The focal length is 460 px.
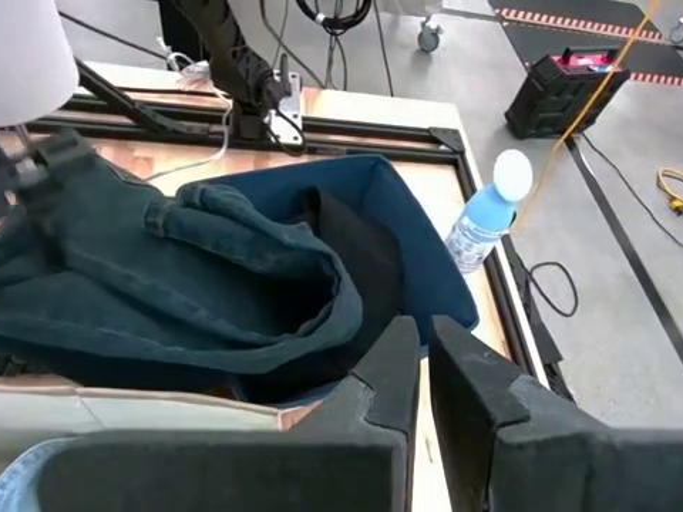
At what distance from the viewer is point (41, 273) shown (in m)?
0.354

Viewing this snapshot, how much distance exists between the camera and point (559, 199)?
207.4 cm

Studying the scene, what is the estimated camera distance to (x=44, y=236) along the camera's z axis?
1.136 ft

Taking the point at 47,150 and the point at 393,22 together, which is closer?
the point at 47,150

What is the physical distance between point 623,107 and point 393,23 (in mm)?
1464

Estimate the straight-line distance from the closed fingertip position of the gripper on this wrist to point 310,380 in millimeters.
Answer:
372

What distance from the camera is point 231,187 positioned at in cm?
57.2

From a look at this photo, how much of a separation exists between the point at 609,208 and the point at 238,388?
2.198m

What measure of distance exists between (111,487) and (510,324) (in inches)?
26.37

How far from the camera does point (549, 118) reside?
7.053 ft

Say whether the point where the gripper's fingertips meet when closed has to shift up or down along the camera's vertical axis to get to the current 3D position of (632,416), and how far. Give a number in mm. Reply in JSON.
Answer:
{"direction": "down", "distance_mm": 539}

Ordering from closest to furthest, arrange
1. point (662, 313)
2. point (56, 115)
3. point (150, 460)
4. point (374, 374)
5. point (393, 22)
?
point (150, 460) < point (374, 374) < point (56, 115) < point (662, 313) < point (393, 22)

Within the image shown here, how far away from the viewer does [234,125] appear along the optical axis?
0.725 metres

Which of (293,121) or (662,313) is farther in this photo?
(662,313)

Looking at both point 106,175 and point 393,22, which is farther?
point 393,22

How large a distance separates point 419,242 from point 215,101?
17.13 inches

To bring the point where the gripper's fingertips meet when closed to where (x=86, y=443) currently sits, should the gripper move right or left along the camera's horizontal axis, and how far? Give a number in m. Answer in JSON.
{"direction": "left", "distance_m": 0.037}

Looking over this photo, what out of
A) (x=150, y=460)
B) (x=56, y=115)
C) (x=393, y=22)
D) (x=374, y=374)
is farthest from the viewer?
(x=393, y=22)

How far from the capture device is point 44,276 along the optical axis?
0.352 metres

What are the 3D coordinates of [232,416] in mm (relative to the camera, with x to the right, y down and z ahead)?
(-80, 118, 346)

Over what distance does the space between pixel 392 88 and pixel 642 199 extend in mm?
1360

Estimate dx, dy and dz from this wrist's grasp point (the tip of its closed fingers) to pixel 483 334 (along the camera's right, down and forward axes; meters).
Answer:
(0.184, 0.094, 0.536)

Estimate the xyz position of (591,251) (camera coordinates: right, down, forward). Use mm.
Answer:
(1087, -22, 1927)

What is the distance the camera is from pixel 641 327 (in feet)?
5.706

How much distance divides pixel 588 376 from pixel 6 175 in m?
1.754

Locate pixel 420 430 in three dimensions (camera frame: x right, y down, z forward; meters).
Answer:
(0.097, 0.213, 0.556)

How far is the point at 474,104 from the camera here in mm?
2279
